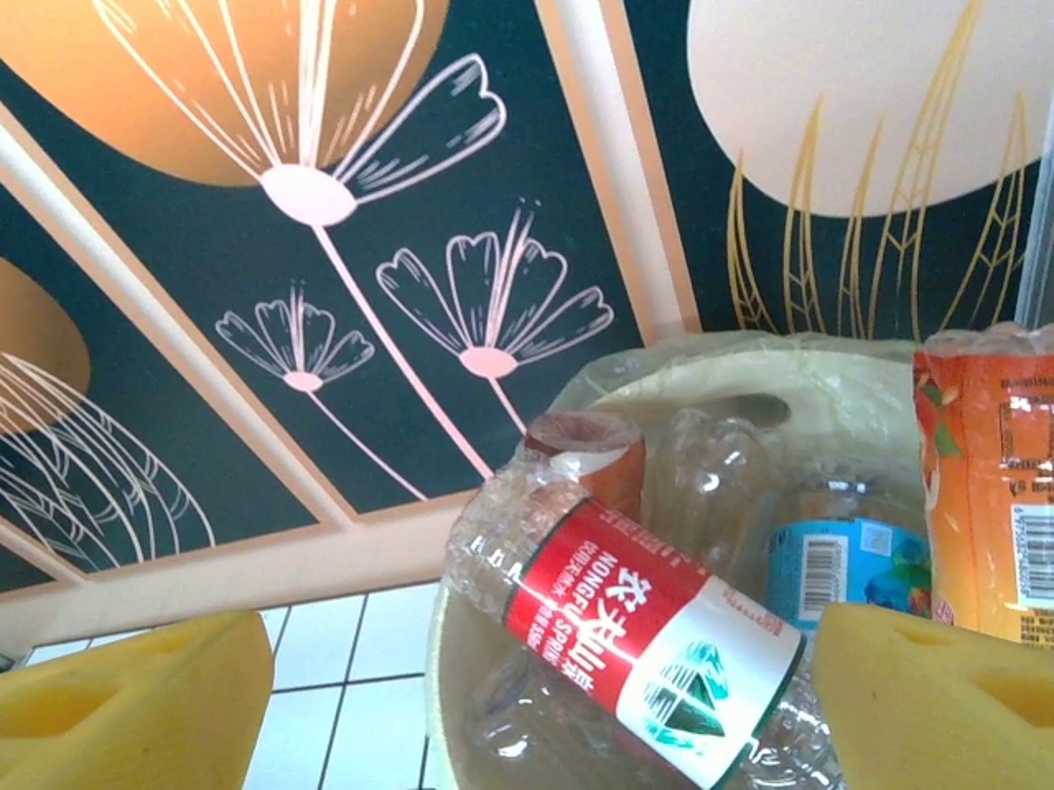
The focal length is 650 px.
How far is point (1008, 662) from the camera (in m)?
0.07
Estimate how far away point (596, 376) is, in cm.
35.9
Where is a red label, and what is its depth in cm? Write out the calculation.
Position in the image: (601, 588)
Endpoints: (552, 664), (645, 532)
Size in the image = sqrt((645 - 552)^2 + (664 - 532)^2) = 161 px
True size ≈ 5.8 cm
Distance from the camera = focal length * true size / size in the image = 650 * 5.8 / 161 = 23.4 cm
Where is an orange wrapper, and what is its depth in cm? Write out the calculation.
Position in the image: (595, 445)
Endpoints: (548, 414), (643, 479)
Size in the image = sqrt((643 - 548)^2 + (479 - 414)^2) = 115 px
True size ≈ 5.6 cm
Distance from the camera = focal length * true size / size in the image = 650 * 5.6 / 115 = 31.7 cm
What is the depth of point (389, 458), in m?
0.57
